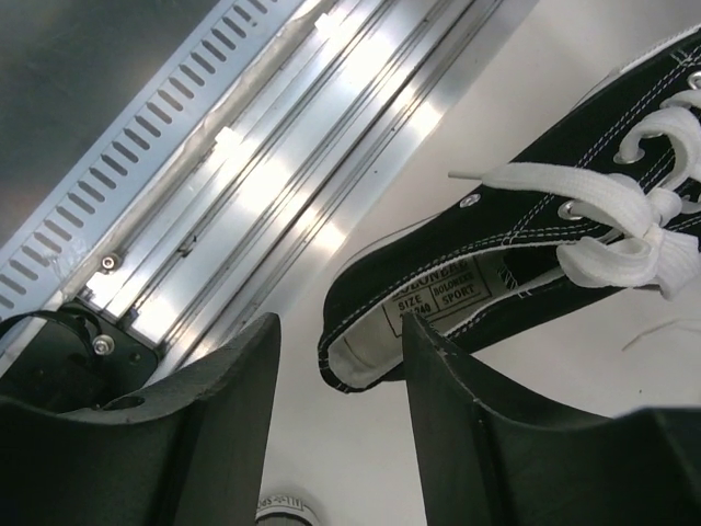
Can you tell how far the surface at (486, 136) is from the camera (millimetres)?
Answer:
335 mm
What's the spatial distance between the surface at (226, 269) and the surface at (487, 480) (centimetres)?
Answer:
26.1 cm
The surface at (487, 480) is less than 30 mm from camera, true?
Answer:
No
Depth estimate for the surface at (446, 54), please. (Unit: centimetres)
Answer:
32.5 cm
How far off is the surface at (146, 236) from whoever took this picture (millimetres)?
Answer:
281 mm
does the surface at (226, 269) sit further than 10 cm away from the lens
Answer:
Yes
